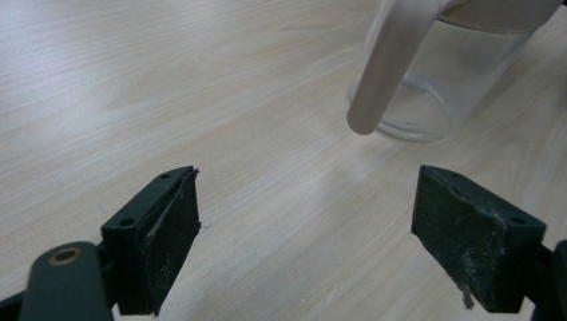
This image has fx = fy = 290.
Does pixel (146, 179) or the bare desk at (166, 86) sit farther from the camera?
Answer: The bare desk at (166, 86)
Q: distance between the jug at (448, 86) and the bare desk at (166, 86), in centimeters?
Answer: Around 17.4 cm
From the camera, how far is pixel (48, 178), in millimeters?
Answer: Around 144 mm
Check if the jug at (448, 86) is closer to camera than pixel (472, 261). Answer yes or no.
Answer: No
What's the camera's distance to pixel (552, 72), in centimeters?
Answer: Around 26.4 cm
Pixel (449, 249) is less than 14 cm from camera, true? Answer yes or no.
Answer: Yes
